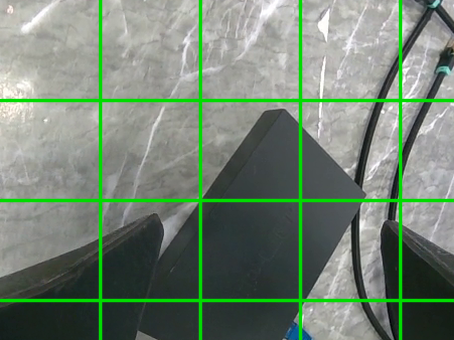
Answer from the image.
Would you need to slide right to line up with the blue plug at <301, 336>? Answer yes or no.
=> Yes.
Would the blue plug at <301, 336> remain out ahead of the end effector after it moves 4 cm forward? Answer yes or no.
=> No.
